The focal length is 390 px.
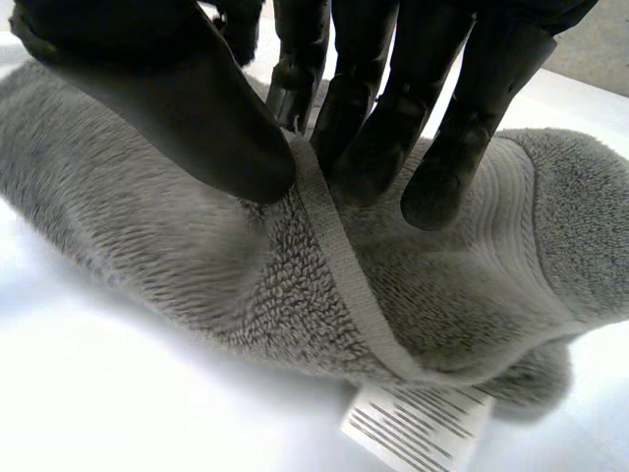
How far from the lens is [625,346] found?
265 millimetres

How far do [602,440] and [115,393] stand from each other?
0.29 m

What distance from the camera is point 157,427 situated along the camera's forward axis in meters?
0.21

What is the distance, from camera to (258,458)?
214 millimetres

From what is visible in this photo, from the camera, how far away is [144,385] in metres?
0.23

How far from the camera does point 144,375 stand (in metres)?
0.23

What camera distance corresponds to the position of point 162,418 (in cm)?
21.4

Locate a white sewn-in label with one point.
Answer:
(419, 429)

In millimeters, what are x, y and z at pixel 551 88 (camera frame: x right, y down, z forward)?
(358, -216, 571)

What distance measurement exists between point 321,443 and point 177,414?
0.274ft

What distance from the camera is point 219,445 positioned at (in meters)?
0.22

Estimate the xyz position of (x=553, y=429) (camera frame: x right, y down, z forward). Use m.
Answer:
(0.149, 0.121, 0.236)

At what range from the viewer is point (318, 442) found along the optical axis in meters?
0.22
